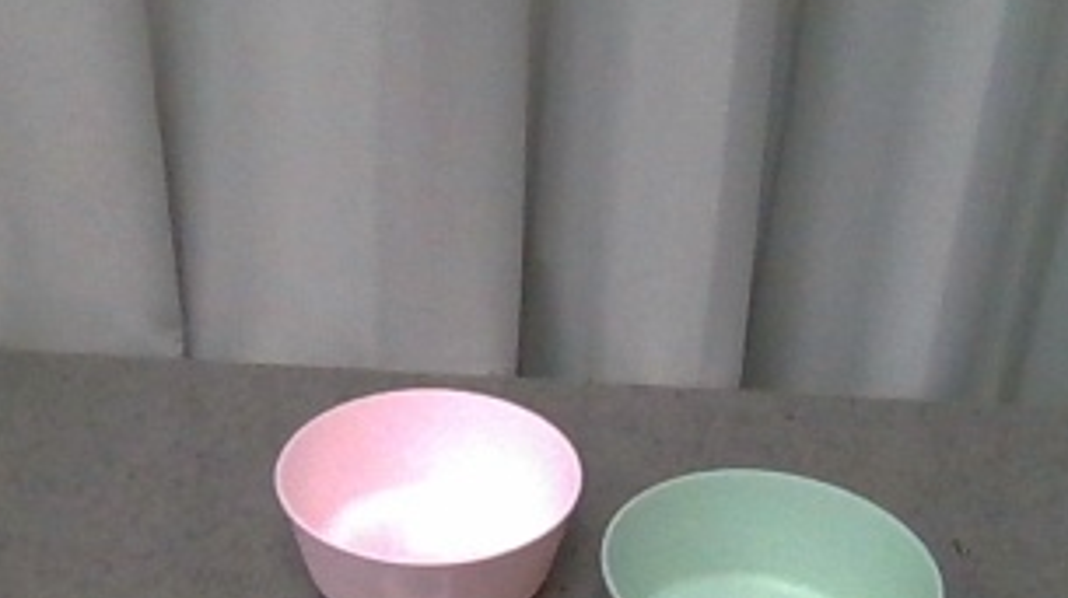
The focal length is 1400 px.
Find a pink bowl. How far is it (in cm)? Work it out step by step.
Pixel: (425, 494)
Edges: (285, 512), (569, 512)
Span in pixels = 569 - 285 = 284 px
Physical span ≈ 11.2 cm
Distance = focal length · physical span / span in pixels = 1400 · 11.2 / 284 = 55.2 cm
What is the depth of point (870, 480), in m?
0.62
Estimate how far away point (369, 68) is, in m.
0.62
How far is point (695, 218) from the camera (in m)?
0.65
